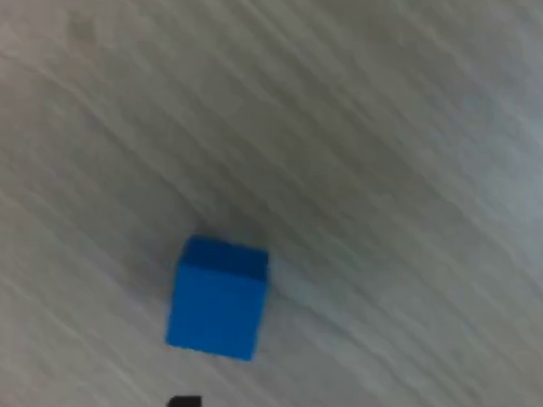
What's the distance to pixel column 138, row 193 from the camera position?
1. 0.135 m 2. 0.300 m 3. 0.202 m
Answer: 3.
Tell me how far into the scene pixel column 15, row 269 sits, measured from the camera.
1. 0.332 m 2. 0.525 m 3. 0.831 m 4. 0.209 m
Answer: 4.
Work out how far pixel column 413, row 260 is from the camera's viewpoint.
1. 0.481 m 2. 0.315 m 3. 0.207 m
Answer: 3.
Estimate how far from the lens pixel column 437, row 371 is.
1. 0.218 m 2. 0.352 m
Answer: 1.
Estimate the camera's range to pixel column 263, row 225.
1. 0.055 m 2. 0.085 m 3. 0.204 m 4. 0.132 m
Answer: 3.
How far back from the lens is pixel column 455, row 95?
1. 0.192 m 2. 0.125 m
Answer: 1.
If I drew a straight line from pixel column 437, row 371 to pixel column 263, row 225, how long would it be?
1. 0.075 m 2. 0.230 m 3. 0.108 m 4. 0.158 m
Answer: 1.
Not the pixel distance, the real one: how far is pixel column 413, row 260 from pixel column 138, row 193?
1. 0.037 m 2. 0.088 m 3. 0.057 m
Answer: 2.
